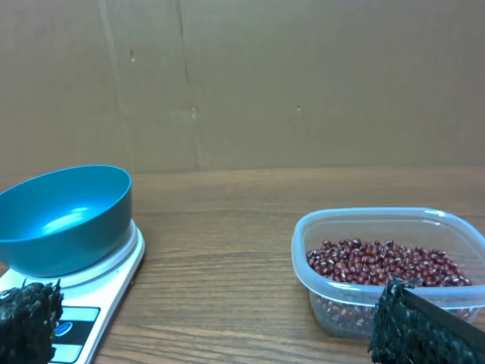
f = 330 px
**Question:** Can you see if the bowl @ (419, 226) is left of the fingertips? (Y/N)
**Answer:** N

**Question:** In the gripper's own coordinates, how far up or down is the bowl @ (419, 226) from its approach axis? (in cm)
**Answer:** down: 10 cm

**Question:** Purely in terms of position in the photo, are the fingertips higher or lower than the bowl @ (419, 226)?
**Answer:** lower

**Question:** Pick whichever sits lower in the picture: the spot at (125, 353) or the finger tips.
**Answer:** the spot at (125, 353)

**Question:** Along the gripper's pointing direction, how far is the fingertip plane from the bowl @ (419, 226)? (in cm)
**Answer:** 20 cm

